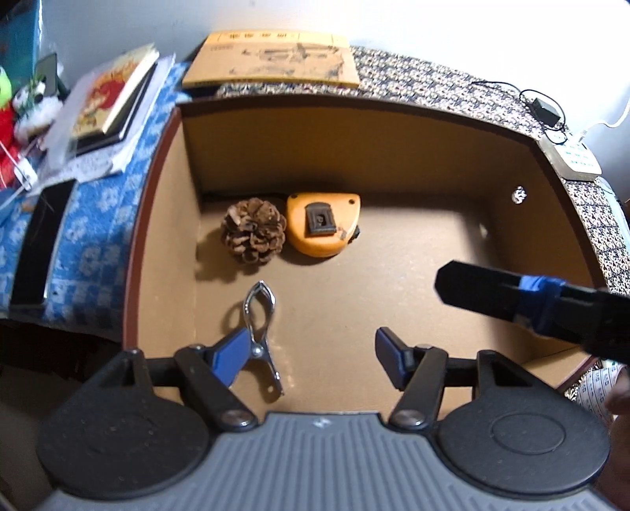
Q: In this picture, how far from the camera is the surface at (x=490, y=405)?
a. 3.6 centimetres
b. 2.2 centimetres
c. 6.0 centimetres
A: c
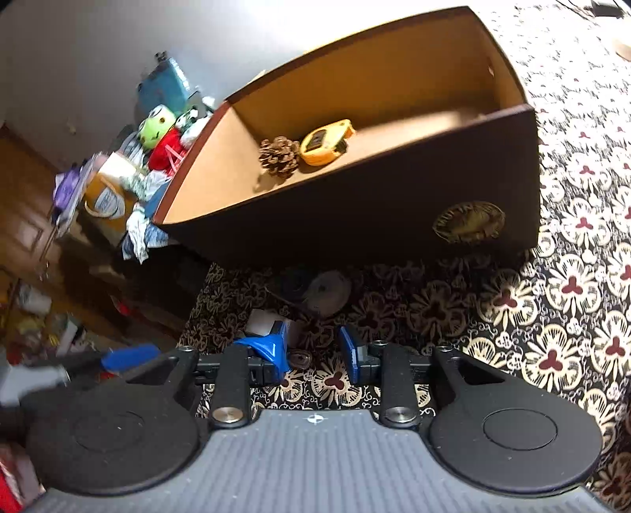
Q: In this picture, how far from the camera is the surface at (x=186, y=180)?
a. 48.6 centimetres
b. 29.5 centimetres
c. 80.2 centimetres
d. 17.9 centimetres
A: b
